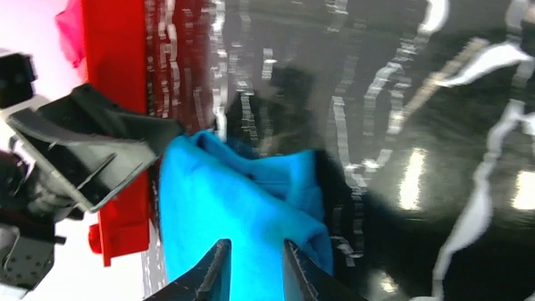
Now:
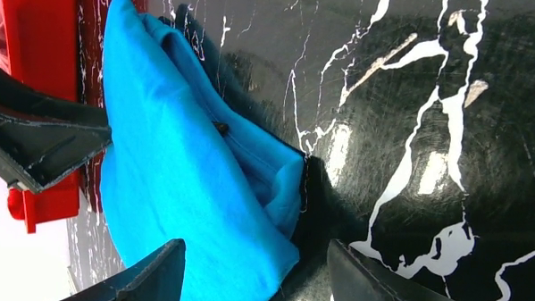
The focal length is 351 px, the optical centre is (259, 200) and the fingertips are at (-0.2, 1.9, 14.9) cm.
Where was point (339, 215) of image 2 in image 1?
[401, 262]
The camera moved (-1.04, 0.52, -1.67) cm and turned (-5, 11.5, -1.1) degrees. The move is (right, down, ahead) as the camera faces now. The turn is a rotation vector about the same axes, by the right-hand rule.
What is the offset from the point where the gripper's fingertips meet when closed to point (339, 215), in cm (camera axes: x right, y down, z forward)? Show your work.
Same point in image 1: (401, 262)
Lens distortion: small
With the camera's turn undone = (401, 262) rotated by (5, -11.5, 1.1) degrees = (322, 230)
Parallax in x = 322 - 339 = -17 px
Pixels from centre = 322 - 259 = 63 px
Depth = (focal length × move right - pixels from centre × move ahead) / parallax = (351 × (-1.04) - 63 × (-1.67)) / (-17) = (-365.04 - (-105.21)) / (-17) = -259.83 / (-17) = 15.3 cm
Right of the camera = (x - centre x) × depth / focal length = (339 - 259) × 15.3 / 351 = 3.5 cm
Down from the camera = (y - centre y) × depth / focal length = (215 - 200) × 15.3 / 351 = 0.7 cm
From the fingertips = (right, down, depth) - fingertips = (3.5, 0.7, 15.3) - (-0.2, 1.9, 14.9) = (3.7, -1.2, 0.4) cm
Would closing now pinch that exact spot? maybe
